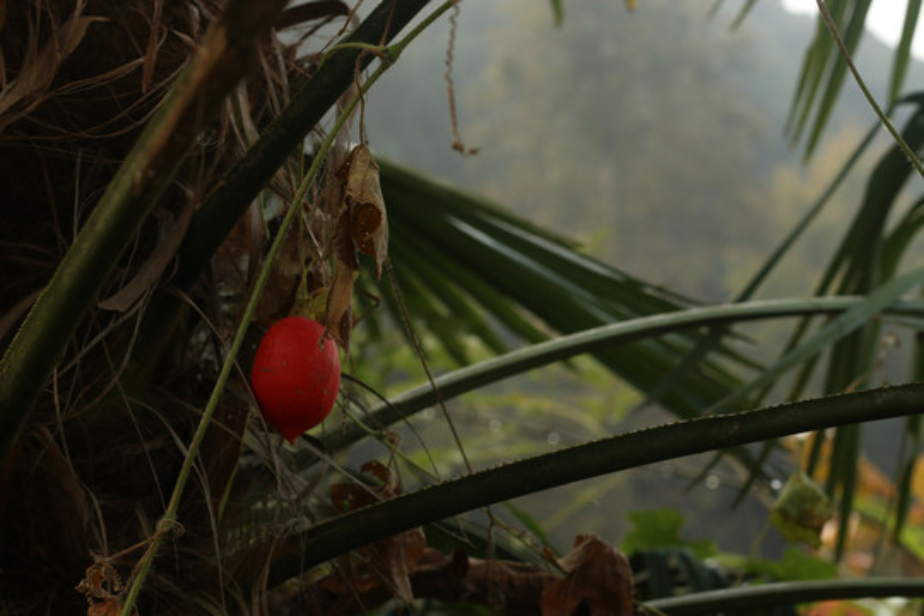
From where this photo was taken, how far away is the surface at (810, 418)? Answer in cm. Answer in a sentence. The surface at (810, 418) appears at a camera distance of 65.8 cm.
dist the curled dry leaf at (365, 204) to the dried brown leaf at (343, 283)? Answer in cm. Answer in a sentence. The curled dry leaf at (365, 204) and the dried brown leaf at (343, 283) are 4.2 cm apart.
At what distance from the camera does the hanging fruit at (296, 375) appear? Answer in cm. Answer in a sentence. Measured from the camera, the hanging fruit at (296, 375) is 70.7 cm away.
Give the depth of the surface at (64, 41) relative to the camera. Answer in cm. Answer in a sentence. Judging by eye, the surface at (64, 41) is 73.5 cm from the camera.
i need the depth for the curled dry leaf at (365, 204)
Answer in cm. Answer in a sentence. The estimated depth of the curled dry leaf at (365, 204) from the camera is 68.5 cm.
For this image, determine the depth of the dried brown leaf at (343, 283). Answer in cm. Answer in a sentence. The dried brown leaf at (343, 283) lies at roughly 70.1 cm from the camera.
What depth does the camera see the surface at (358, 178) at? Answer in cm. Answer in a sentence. The surface at (358, 178) sits 68.0 cm from the camera.
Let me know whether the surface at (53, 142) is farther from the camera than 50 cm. Yes.
